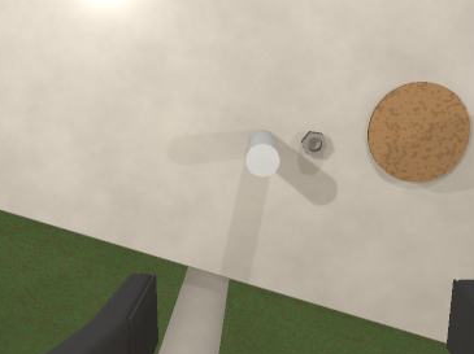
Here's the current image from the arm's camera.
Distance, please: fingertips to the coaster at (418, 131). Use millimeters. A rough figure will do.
297mm
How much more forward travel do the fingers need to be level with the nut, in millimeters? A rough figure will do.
268mm
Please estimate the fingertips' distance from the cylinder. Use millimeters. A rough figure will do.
206mm
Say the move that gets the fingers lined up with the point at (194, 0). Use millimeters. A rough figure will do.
left 71mm / up 117mm
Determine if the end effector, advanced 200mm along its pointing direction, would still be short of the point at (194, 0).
yes
